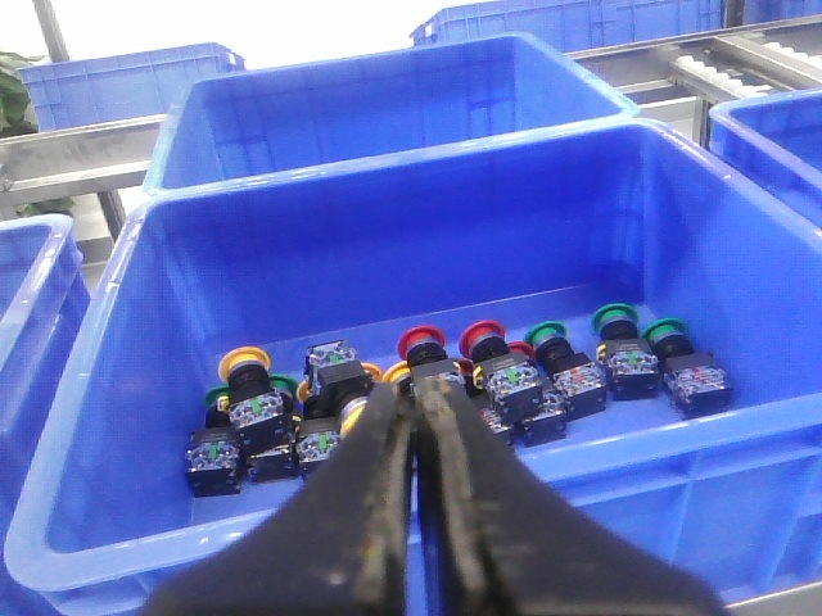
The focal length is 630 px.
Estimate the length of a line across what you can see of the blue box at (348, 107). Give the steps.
Physical size ≈ 43.0 cm
Edge pixels: (160, 138), (586, 70)
Size in pixels = √((586 - 160)² + (138 - 70)²) = 431 px
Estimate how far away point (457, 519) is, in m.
0.072
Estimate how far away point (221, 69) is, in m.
1.485
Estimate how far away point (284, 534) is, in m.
0.065
